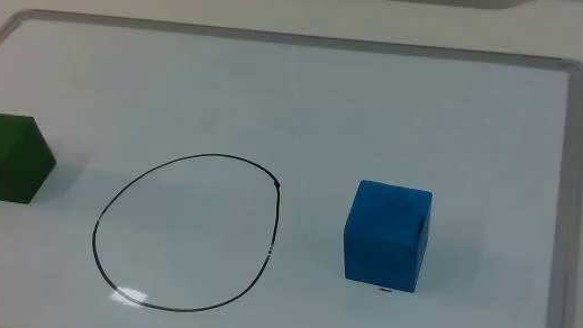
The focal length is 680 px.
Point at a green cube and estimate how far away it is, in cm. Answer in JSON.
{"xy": [3, 157], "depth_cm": 51.1}
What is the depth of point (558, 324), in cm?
43.0
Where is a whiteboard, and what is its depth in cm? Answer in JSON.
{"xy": [310, 116], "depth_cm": 58.4}
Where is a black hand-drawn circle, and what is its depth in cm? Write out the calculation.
Location: (96, 253)
Edge pixels: (92, 232), (276, 232)
Span in the image = 276 - 92 = 184 px
Actual span ≈ 14.0 cm
Depth = focal length * actual span / span in the image = 680 * 14.0 / 184 = 51.7 cm
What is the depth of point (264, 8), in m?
0.711
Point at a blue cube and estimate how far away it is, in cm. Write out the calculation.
Location: (388, 221)
Edge pixels: (376, 284), (394, 185)
Span in the image = sqrt((394 - 376)^2 + (284 - 185)^2) = 101 px
Actual span ≈ 6.7 cm
Depth = focal length * actual span / span in the image = 680 * 6.7 / 101 = 45.1 cm
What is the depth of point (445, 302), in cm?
44.6
